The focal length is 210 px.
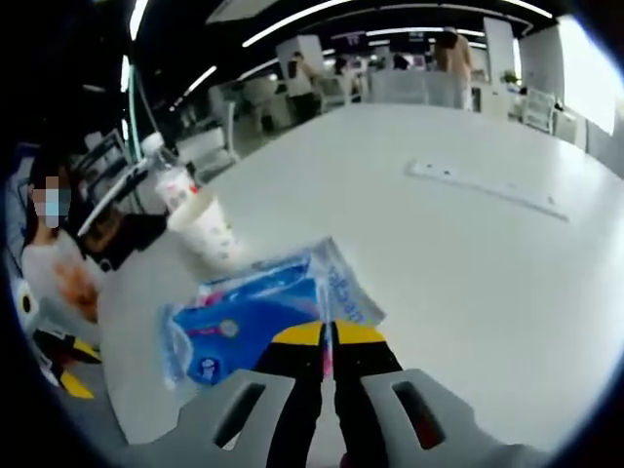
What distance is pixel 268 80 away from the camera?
9.639ft

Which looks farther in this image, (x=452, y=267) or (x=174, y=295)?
(x=174, y=295)

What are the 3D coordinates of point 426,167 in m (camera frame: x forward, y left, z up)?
(0.293, -0.170, 0.099)

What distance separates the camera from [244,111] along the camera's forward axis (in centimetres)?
331.0

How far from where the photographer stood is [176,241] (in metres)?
0.31

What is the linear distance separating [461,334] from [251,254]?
0.764 ft

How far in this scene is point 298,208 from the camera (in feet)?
0.94

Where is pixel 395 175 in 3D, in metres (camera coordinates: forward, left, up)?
(0.295, -0.113, 0.082)

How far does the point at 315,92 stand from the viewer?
8.441 feet

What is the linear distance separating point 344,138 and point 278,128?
3451 millimetres

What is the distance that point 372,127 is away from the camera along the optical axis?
503 mm

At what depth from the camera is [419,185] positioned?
0.26 metres

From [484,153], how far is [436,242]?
0.29m

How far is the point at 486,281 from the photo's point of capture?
0.455 ft

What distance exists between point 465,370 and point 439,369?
0.02 m

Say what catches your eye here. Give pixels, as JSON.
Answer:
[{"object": "blue packet", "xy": [263, 317]}]

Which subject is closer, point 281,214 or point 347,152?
point 281,214

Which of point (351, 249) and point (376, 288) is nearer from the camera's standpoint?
point (376, 288)
